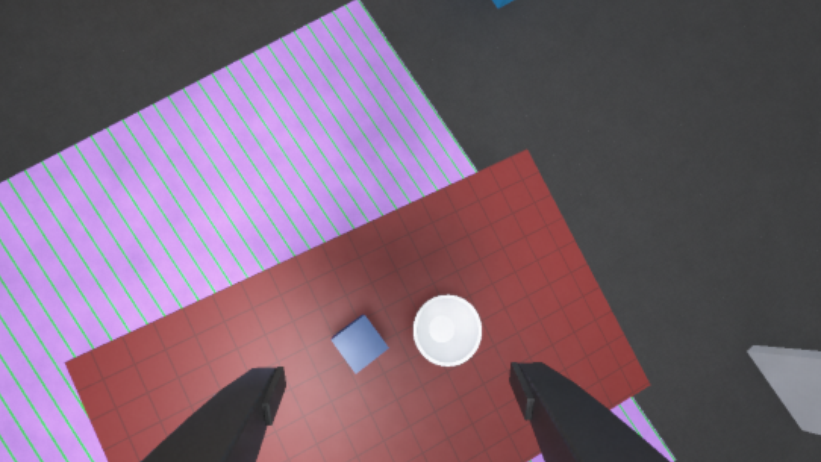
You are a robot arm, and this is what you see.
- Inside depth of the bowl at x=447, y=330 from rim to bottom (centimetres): 3 centimeters
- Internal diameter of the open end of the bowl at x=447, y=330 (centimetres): 7 centimeters
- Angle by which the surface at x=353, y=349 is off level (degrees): 0°
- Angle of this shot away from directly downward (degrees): 15°
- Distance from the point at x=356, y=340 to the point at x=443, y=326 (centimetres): 11 centimeters
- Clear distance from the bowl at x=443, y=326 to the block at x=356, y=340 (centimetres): 3 centimeters
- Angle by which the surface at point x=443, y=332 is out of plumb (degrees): 89°
